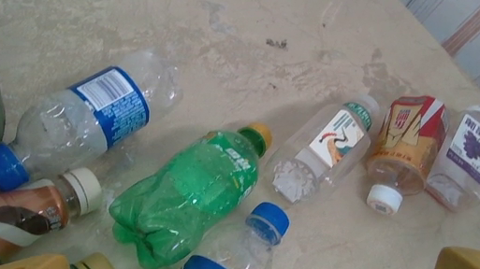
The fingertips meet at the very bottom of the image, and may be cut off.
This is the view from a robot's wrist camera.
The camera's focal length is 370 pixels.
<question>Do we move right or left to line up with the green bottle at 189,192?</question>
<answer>Left</answer>
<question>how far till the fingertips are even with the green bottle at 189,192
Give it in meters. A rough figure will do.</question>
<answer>0.14 m</answer>
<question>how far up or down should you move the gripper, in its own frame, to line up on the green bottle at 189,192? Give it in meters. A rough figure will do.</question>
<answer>Down 0.07 m</answer>
